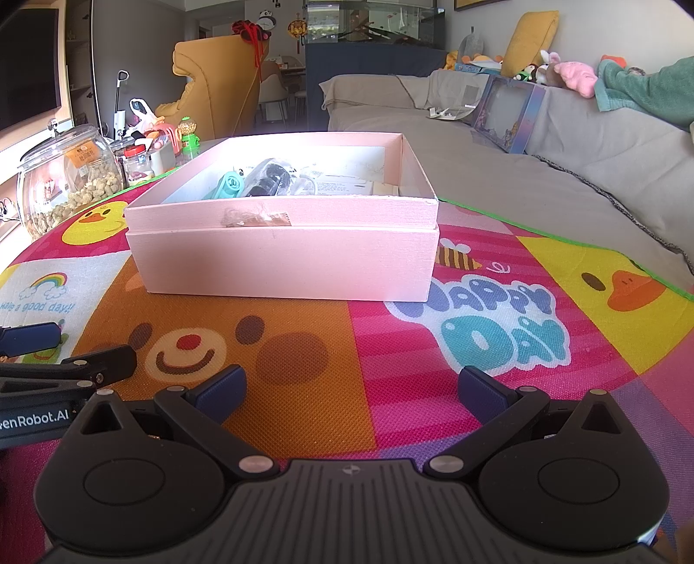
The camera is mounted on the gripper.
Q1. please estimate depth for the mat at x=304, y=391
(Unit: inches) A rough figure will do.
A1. 6 in.

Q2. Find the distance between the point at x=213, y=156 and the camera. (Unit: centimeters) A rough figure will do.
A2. 28 cm.

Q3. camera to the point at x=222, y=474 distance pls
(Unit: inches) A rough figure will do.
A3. 2 in.

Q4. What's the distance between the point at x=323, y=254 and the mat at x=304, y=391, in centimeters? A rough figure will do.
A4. 7 cm.

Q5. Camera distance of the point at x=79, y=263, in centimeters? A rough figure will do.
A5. 24 cm.

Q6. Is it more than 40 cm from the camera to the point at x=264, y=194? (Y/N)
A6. N.

